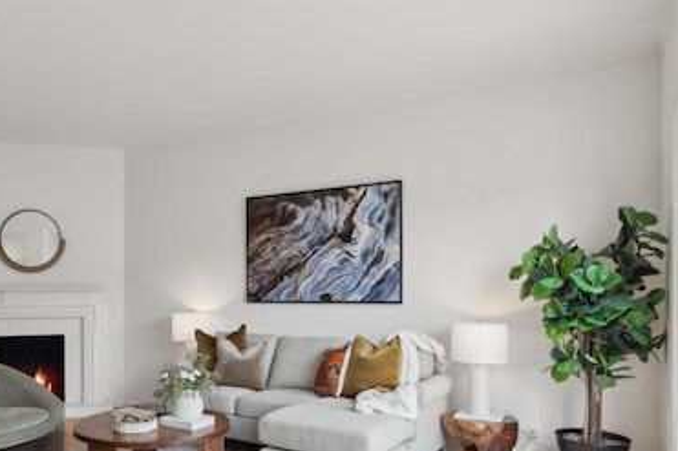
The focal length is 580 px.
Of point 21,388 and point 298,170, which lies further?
point 298,170

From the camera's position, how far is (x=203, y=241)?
5.31 metres

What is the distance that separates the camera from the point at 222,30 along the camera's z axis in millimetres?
3259

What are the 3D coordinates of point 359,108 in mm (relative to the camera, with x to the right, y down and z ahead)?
(128, -899, 4761)

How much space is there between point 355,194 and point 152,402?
8.90ft

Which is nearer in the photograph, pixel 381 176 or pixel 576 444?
pixel 576 444

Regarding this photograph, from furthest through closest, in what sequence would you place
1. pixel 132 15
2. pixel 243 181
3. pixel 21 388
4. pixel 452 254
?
1. pixel 243 181
2. pixel 452 254
3. pixel 21 388
4. pixel 132 15

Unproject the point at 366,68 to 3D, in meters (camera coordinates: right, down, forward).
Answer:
(0.15, -1.00, 3.96)

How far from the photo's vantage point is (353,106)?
472 cm

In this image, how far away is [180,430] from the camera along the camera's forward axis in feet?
10.3

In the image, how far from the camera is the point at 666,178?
12.0ft

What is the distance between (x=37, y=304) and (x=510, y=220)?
13.6ft

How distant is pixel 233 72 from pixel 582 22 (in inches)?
79.1

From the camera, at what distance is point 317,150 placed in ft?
16.1

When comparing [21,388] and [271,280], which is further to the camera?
[271,280]

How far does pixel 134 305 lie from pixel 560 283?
3882 mm

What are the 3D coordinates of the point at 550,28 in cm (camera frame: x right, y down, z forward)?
(113, -106, 357)

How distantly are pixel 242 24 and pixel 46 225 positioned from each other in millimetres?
3281

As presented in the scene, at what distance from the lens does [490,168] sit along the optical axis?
14.2 ft

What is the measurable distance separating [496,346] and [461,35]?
1.83m

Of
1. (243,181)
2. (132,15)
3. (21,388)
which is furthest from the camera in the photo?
(243,181)

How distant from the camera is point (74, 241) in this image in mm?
5424

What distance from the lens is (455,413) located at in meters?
4.00
